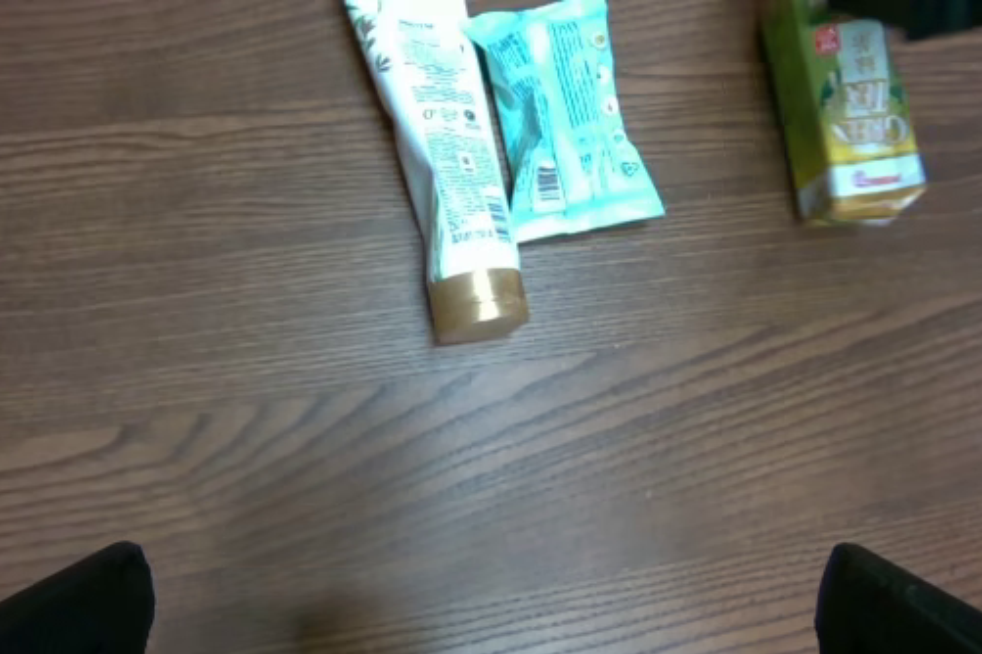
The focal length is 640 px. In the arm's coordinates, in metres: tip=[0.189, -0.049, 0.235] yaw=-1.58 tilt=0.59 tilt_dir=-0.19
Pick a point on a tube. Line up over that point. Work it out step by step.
Tube: pixel (417, 47)
Where the gripper would land: (416, 471)
Error right in the image ~ -0.005 m
Error up in the image ~ 0.219 m
Image right, in the arm's axes = (cos(yaw), sin(yaw)) = (cos(-1.58), sin(-1.58)) = (-0.009, -1.000)
Image up, in the arm's axes = (-sin(yaw), cos(yaw)) = (1.000, -0.009)
Move = error right * image right + error up * image up = -0.005 * (-0.009, -1.000) + 0.219 * (1.000, -0.009) = (0.219, 0.003) m
Target = tip + move = (0.189, -0.049) + (0.219, 0.003) = (0.408, -0.046) m
Length of the move = sqrt(0.219**2 + 0.003**2) = 0.219 m
Lined up before moving (within 0.02 m)? 0.219 >= 0.02, so no
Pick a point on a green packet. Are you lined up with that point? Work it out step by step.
Green packet: pixel (578, 167)
Where the gripper would land: (416, 471)
Error right in the image ~ 0.083 m
Error up in the image ~ 0.162 m
Image right, in the arm's axes = (cos(yaw), sin(yaw)) = (cos(-1.58), sin(-1.58)) = (-0.009, -1.000)
Image up, in the arm's axes = (-sin(yaw), cos(yaw)) = (1.000, -0.009)
Move = error right * image right + error up * image up = 0.083 * (-0.009, -1.000) + 0.162 * (1.000, -0.009) = (0.161, -0.084) m
Target = tip + move = (0.189, -0.049) + (0.161, -0.084) = (0.350, -0.133) m
Length of the move = sqrt(0.161**2 + (-0.084)**2) = 0.182 m
Lined up (within 0.02 m)? 0.182 >= 0.02, so no
